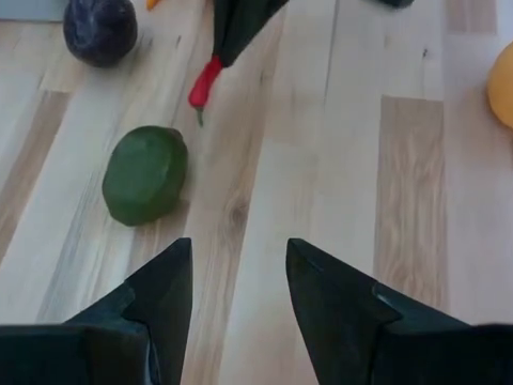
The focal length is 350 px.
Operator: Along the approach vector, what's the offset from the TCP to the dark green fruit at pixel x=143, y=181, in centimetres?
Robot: Approx. 12.1 centimetres.
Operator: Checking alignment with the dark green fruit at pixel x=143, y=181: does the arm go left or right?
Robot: Left.
